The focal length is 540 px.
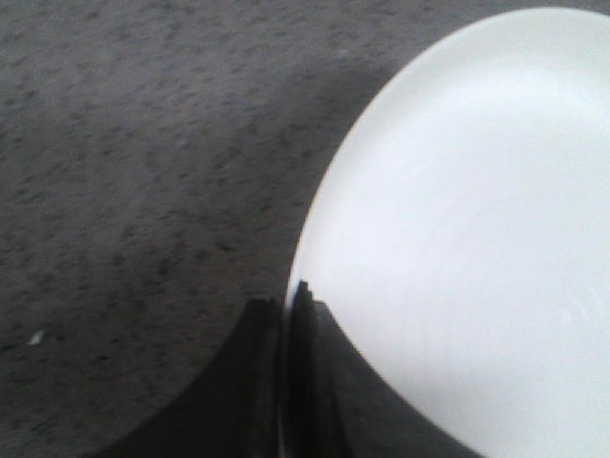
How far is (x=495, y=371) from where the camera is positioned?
6.71 inches

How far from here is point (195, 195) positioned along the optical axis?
19.8cm

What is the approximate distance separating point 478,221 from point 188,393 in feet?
0.387

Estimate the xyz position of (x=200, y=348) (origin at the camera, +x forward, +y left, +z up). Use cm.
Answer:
(18.7, 3.6, -4.1)

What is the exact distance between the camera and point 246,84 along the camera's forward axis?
0.711 ft

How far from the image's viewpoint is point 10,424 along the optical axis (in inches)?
6.44

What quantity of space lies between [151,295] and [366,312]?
7.5cm

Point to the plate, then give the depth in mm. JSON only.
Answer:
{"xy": [488, 231], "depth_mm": 172}

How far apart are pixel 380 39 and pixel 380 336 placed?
14.9 centimetres

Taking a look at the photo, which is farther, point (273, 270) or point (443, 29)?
point (443, 29)

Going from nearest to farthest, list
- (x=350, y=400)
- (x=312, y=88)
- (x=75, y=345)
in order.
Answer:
(x=350, y=400), (x=75, y=345), (x=312, y=88)

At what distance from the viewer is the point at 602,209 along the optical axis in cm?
18.8

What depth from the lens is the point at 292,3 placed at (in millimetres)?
234

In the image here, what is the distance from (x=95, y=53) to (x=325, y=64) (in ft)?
0.309

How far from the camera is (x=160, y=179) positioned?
0.194 meters

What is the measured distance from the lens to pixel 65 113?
0.187m

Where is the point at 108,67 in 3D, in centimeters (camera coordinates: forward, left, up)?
(19.6, 7.2, 5.9)

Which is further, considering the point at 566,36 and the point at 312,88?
the point at 312,88
